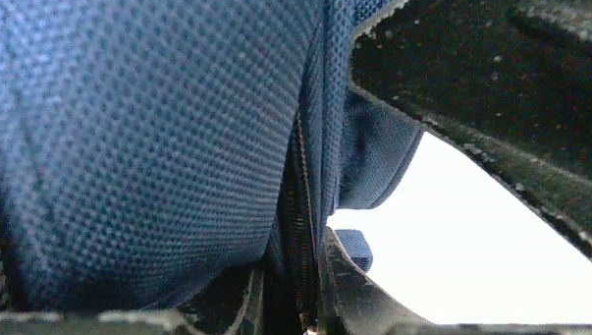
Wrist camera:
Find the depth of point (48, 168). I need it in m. Point (48, 168) lies at roughly 0.067 m from the camera.
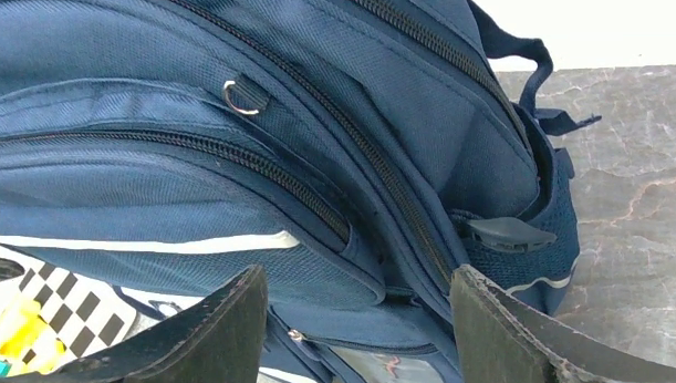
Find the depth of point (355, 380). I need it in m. Point (355, 380) lies at roughly 0.366 m from the camera.
